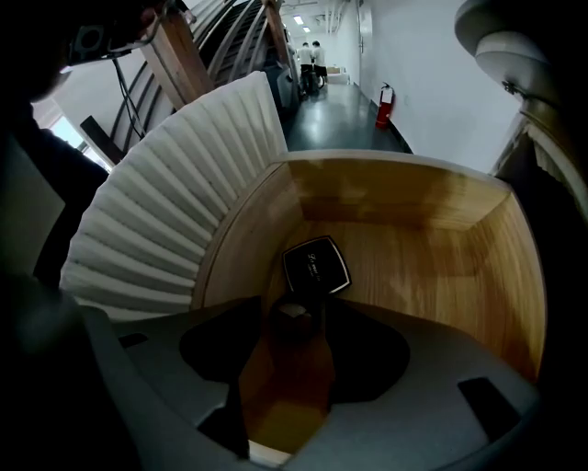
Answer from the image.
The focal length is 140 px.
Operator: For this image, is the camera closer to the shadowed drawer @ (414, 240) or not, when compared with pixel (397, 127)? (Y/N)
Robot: Y.
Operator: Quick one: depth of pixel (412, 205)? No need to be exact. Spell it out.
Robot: Thirteen centimetres.
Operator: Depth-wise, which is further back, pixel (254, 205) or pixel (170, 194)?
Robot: Pixel (254, 205).
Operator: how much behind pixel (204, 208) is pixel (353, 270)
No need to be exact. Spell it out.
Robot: Seven centimetres.
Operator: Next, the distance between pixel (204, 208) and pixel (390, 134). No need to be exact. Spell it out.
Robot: One hundred seventy-four centimetres.
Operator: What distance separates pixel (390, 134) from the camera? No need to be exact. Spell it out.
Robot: One hundred seven centimetres.
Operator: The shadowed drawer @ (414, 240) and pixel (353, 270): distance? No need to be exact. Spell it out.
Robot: Ten centimetres.
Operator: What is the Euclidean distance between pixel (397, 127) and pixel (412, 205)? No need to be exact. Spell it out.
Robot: One hundred fifty-one centimetres.
